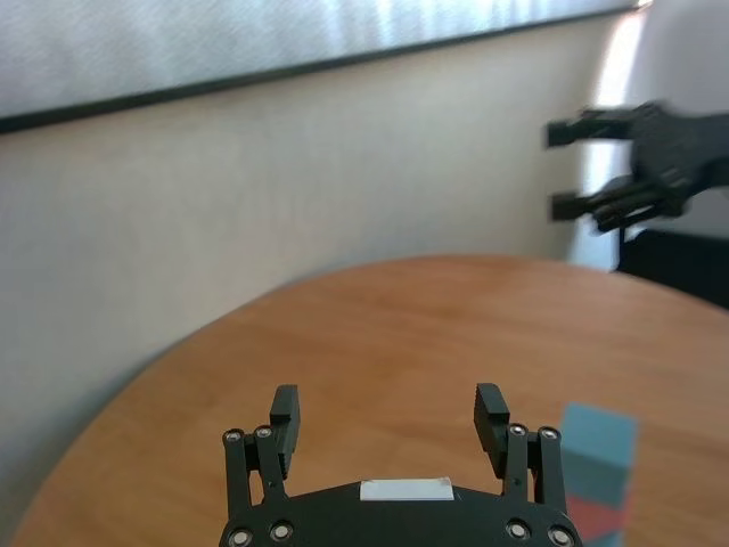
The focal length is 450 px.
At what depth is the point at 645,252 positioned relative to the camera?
3.880 feet

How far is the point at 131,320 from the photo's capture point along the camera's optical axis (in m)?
0.454

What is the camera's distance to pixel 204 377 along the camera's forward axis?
42.8 cm

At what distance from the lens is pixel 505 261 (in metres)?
0.542

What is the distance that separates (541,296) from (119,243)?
425 mm

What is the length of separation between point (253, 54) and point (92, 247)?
24.7 centimetres

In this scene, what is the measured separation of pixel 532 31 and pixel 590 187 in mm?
608

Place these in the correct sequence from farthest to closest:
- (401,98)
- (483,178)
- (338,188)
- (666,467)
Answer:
1. (483,178)
2. (401,98)
3. (338,188)
4. (666,467)

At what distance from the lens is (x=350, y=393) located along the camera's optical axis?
0.380 meters

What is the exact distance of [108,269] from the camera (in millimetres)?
425

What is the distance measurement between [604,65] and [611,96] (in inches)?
5.02

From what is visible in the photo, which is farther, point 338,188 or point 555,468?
point 338,188

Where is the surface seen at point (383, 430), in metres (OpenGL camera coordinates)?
(0.018, -0.115, -0.338)

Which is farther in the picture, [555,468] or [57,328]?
[57,328]

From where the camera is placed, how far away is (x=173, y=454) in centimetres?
34.7

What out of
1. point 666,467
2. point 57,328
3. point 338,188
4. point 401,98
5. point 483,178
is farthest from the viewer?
point 483,178

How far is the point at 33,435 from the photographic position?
0.413m

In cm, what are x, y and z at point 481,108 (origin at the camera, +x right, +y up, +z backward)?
(21.8, 30.3, -79.6)

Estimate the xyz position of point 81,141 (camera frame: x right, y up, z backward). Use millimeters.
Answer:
(-240, 118, -383)

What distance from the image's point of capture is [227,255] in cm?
51.3

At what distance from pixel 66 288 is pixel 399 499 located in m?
0.410

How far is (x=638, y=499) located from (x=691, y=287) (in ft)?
3.165

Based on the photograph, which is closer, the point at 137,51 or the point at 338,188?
the point at 137,51
